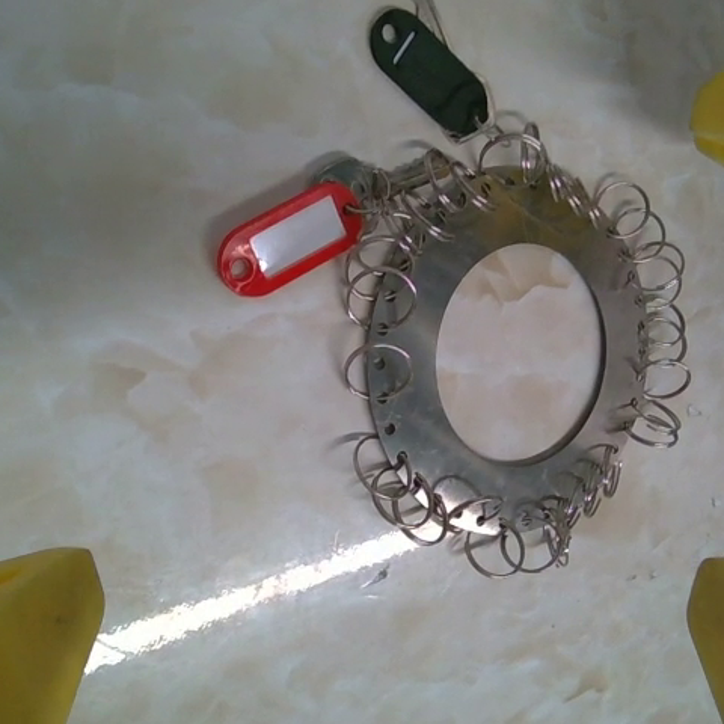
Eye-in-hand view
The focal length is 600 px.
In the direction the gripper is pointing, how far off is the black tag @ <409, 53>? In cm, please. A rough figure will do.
15 centimetres
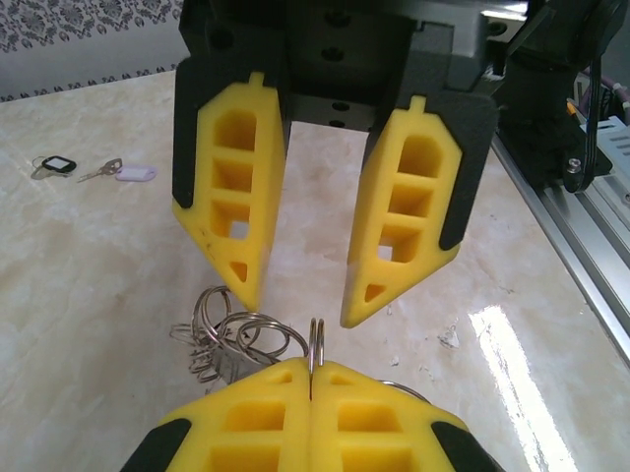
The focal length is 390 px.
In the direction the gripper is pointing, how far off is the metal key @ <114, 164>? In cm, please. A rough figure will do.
37 centimetres
